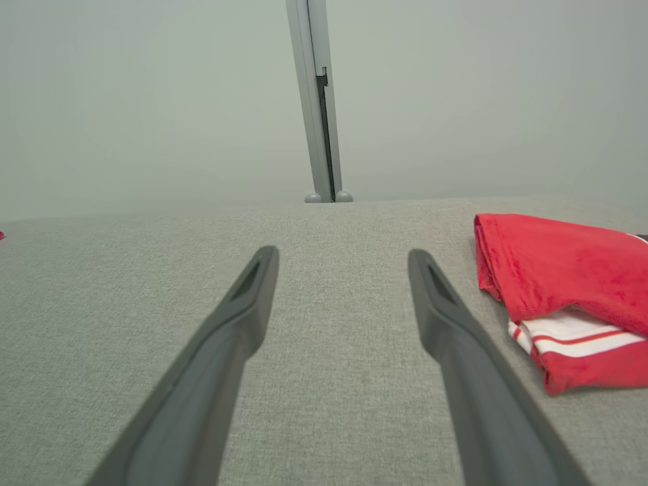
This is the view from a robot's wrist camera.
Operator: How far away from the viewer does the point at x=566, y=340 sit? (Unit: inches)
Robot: I'd estimate 7.9 inches.
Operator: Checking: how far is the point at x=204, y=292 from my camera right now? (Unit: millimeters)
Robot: 304 millimeters from the camera.
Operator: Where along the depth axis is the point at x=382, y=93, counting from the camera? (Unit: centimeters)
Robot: It's about 61.0 centimeters away.
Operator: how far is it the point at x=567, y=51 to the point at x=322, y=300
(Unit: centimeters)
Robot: Close to 60.9 centimeters.
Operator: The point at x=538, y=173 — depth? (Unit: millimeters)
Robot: It's roughly 636 millimeters from the lens.
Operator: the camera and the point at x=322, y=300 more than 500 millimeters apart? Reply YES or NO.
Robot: NO.
